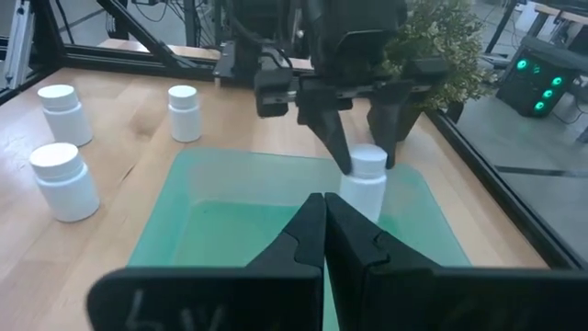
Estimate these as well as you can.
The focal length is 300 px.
Q1. Width of the round cap @ (368, 155) greater than 0.07 m?
A1. No.

Q2. Compute the depth of the round cap @ (368, 155) in camera coordinates. In m, please. Digits only.
A2. 0.26

Q3. Depth estimate for the bottle @ (60, 168), please. In m, please. Digits only.
A3. 0.26

